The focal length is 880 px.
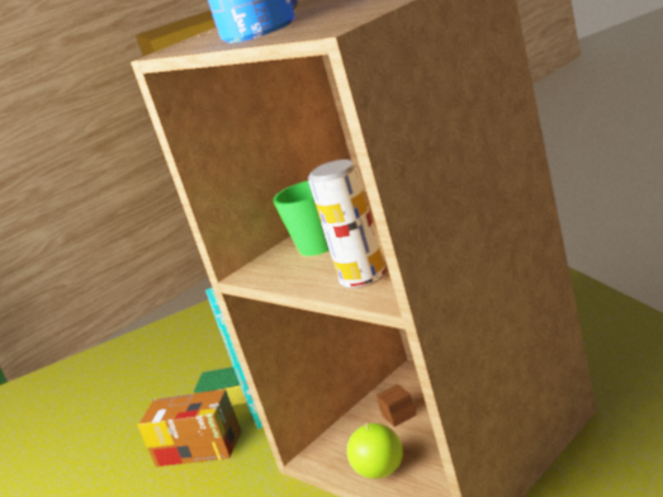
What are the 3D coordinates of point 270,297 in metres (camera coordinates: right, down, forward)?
(-0.071, 0.057, 1.027)

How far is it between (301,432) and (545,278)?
407mm

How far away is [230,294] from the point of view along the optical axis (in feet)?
3.637

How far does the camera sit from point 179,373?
1.559 metres

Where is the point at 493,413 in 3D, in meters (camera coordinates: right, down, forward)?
(0.179, 0.183, 0.984)

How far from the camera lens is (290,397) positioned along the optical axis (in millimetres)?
1198

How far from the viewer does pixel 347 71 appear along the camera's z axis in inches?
30.66

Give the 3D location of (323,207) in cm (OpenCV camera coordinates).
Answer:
(-0.8, -4.4, 93.5)

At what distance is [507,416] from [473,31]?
0.427m

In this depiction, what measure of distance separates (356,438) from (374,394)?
0.196 m

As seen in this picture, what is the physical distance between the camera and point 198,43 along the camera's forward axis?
983 mm

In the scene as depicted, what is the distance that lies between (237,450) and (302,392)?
0.517ft

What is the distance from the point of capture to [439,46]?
86.4cm

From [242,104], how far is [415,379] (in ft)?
1.600

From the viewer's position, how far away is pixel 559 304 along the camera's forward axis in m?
1.062

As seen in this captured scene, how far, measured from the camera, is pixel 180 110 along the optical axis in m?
1.032

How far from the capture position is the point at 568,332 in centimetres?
108.2

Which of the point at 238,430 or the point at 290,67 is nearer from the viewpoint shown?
the point at 290,67

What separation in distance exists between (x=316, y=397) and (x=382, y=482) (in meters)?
0.169
